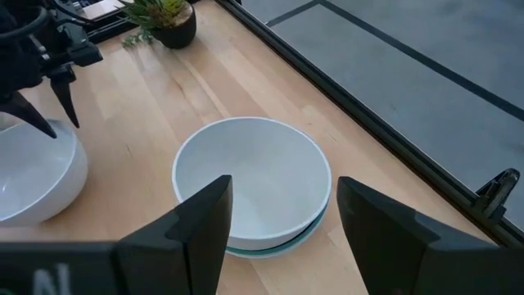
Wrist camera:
From the fingertips, the distance to the white bowl located at [254, 148] comes to 20.9 centimetres.
